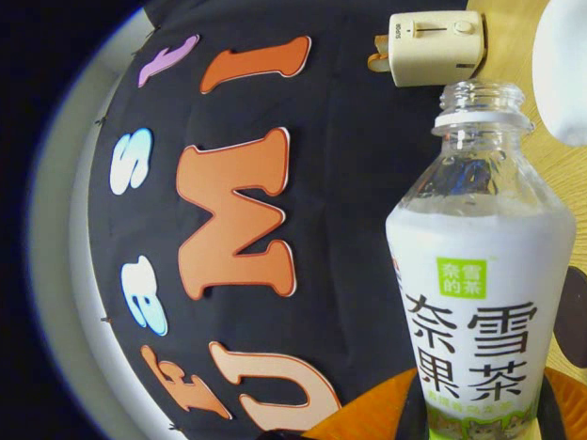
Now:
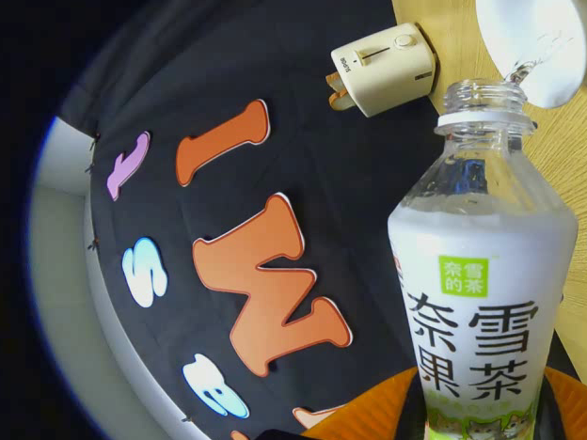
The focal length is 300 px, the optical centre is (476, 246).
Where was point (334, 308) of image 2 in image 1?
[288, 255]
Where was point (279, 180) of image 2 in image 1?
[288, 116]
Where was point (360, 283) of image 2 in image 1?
[324, 239]
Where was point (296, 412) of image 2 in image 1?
[212, 346]
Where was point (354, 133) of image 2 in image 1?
[377, 96]
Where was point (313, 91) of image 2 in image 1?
[358, 46]
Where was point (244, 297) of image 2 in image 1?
[208, 215]
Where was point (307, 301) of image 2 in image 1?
[266, 239]
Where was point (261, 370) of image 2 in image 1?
[194, 293]
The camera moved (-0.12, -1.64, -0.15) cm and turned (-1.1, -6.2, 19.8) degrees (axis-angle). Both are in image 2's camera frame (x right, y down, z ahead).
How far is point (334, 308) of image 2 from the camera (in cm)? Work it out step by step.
Match in image 1: (288, 255)
Lens distortion: too large to triangulate
Estimated depth ≈ 51.9 cm
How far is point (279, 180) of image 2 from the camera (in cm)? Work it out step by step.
Match in image 1: (288, 116)
Lens distortion: too large to triangulate
Estimated depth ≈ 53.2 cm
